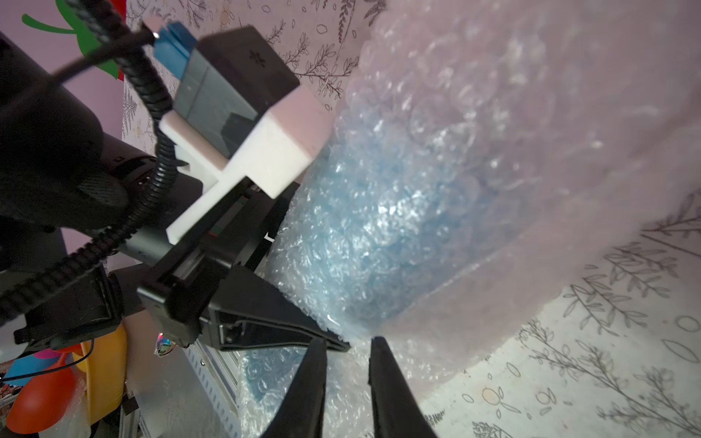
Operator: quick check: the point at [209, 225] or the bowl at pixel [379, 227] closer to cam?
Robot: the bowl at pixel [379, 227]
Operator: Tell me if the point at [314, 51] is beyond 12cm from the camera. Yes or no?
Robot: yes
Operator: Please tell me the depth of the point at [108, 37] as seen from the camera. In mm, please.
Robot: 78mm
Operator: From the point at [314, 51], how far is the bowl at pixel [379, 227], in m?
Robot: 0.164m
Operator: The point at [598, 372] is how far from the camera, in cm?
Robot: 11.6cm
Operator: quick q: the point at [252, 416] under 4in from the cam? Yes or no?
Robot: no
